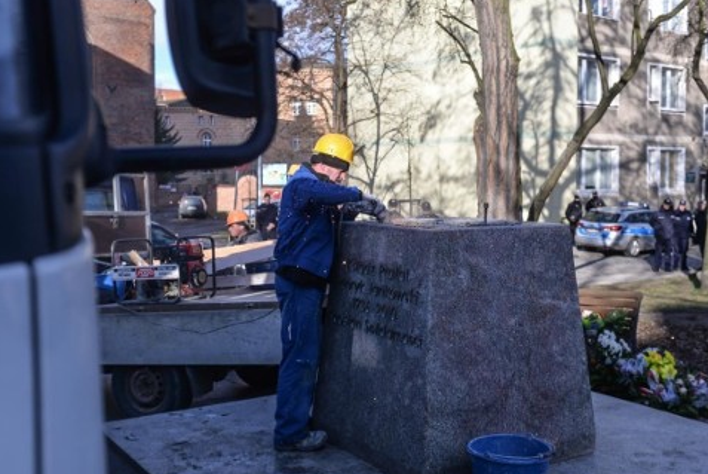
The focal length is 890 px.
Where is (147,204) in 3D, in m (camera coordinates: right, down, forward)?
(-2.48, -0.40, 10.80)

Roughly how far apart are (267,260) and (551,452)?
703 cm

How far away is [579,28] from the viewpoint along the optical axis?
30.1 metres

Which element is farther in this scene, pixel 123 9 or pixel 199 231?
pixel 199 231

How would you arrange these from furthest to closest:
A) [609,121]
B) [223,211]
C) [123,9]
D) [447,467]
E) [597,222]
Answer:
1. [223,211]
2. [609,121]
3. [597,222]
4. [123,9]
5. [447,467]

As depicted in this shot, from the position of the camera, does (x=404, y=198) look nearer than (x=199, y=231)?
Yes

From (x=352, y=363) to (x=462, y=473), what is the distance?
953 mm

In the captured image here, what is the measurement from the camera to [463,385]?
4.62 m

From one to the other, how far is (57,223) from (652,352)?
20.5 ft

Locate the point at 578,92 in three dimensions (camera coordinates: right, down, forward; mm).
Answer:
(7826, -5028, 30445)

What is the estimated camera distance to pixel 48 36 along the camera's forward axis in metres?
1.56

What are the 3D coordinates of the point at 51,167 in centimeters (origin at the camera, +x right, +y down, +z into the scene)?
(-50, -12, 150)

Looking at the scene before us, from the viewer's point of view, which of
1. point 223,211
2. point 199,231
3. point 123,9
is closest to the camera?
point 123,9

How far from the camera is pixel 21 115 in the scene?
1.50 meters

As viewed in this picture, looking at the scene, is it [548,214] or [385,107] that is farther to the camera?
[385,107]

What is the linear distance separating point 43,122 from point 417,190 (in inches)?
1323

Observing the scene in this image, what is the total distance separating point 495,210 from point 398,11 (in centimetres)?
2376

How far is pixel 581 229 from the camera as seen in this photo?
26.6 meters

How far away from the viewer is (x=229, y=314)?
7546mm

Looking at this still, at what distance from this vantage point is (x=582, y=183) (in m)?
31.6

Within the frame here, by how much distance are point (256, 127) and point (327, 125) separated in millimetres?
33565

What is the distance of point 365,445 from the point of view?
5.06 m

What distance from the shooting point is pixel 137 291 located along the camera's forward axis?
7940mm
